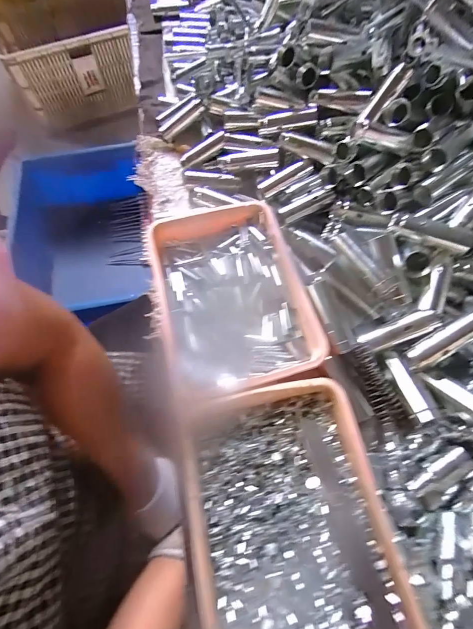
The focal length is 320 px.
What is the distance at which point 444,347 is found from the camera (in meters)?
0.283

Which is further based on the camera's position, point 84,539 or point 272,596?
point 84,539

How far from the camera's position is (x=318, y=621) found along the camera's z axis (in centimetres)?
23.4

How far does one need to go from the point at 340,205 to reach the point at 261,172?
0.116 meters

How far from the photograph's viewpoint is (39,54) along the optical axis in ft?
3.558

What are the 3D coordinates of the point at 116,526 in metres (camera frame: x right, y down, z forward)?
(-0.135, 0.238, 0.372)

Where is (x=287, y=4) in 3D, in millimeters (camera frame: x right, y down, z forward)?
(64, -390, 386)

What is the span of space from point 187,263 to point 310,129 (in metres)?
0.225

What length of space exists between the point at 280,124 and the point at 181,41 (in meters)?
0.316

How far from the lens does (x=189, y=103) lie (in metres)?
0.422

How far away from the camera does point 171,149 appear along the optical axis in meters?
0.447

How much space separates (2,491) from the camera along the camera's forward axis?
20.1cm

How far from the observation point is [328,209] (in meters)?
0.372

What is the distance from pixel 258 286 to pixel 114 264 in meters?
0.515

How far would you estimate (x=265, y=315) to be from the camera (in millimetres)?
331

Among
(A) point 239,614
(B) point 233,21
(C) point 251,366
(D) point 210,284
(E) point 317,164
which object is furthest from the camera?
(B) point 233,21

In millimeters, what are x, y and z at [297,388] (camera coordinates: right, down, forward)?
(51, 62, 277)

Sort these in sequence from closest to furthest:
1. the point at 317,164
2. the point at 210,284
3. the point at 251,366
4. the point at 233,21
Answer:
the point at 251,366 < the point at 210,284 < the point at 317,164 < the point at 233,21

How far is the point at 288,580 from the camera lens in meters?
0.244

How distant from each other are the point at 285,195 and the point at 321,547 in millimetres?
344

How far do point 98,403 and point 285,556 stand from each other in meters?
0.245

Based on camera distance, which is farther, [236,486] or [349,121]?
[349,121]
